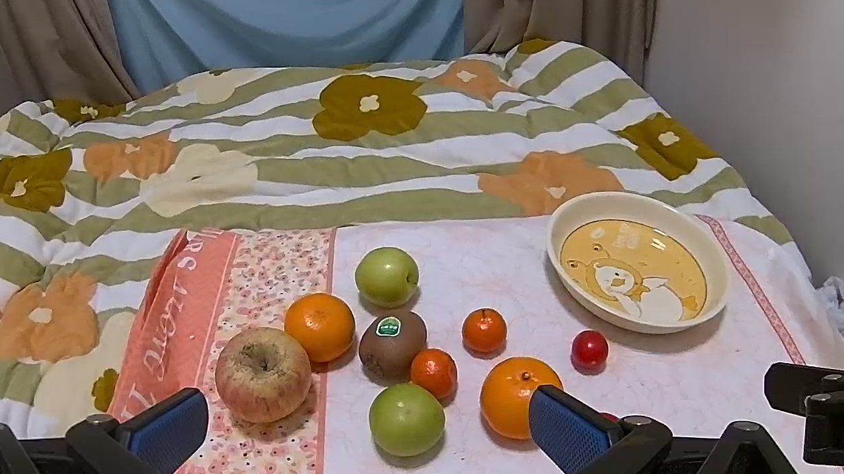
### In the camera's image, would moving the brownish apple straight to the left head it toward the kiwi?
no

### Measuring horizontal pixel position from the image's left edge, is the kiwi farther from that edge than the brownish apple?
yes

